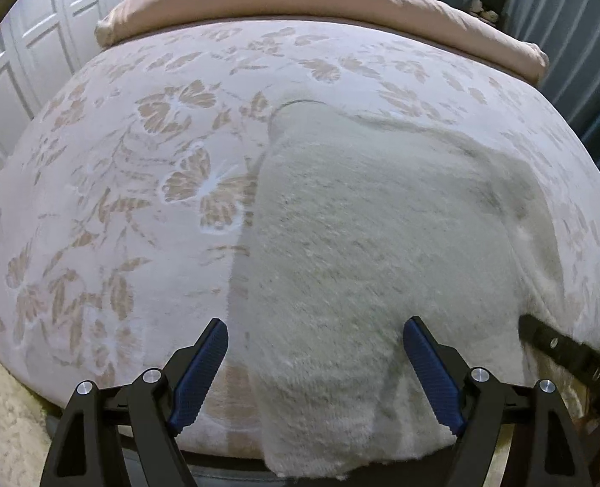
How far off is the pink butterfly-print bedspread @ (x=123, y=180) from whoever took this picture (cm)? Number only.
23.0
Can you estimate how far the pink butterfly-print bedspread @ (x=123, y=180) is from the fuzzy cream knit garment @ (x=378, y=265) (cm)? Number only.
26.5
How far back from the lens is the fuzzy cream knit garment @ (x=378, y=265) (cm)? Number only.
12.4
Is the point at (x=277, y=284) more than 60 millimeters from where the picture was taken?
Yes
